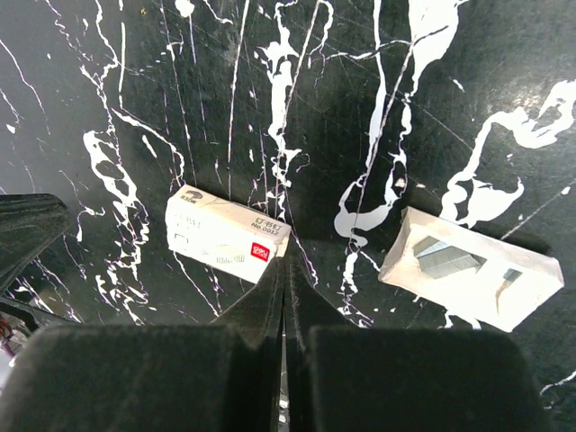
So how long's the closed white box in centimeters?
5.4 cm.

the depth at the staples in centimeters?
13.1 cm.

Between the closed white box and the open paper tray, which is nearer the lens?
The open paper tray.

